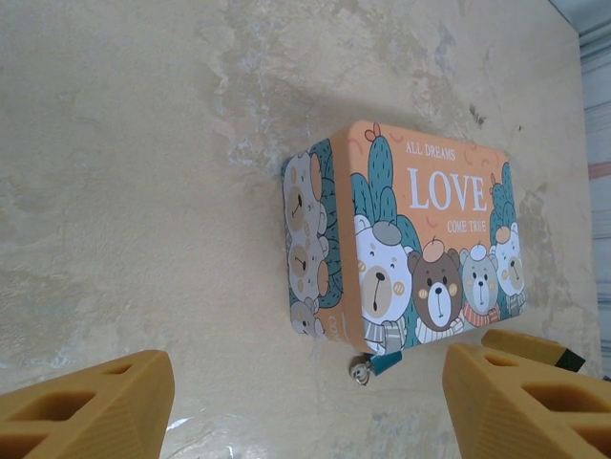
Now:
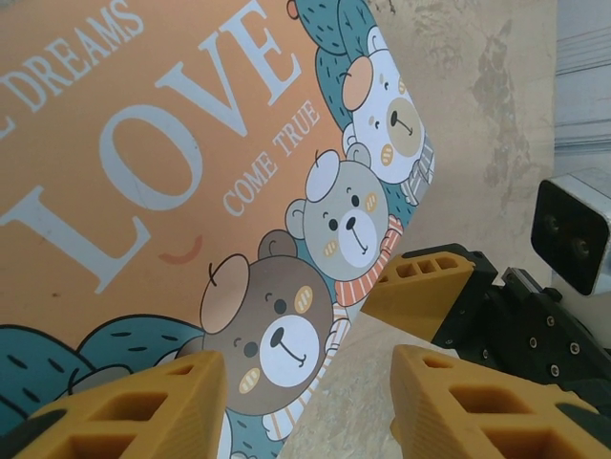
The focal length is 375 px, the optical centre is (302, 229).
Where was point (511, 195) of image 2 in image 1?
[551, 323]
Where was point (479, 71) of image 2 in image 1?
[518, 212]
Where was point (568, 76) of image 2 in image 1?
[604, 240]
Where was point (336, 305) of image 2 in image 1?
moved
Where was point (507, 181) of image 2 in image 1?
[546, 308]
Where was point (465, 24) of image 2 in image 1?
hidden
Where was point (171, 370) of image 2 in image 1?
on the gripper
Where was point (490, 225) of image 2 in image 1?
hidden
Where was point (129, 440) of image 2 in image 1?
on the gripper
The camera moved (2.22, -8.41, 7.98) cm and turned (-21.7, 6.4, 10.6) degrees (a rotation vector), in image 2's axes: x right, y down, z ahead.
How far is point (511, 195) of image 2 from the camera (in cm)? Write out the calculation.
Match in image 1: (551, 323)
Lens distortion: small
Corrected for the turn = (551, 323) rotated by (21.7, -6.4, -10.6) degrees = (494, 137)
Disparity in y = 137 - 195 = -58 px
Pixels from centre = 137 - 229 = -92 px
Depth = (focal length · move down - pixels from centre · move ahead) / disparity = (375 · (-8.41) - (-92) · 7.98) / (-58) = (-3153.75 - (-734.16)) / (-58) = -2419.59 / (-58) = 41.7 cm
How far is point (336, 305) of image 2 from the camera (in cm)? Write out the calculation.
Match in image 1: it moved, so can't triangulate
Depth ≈ 13.5 cm
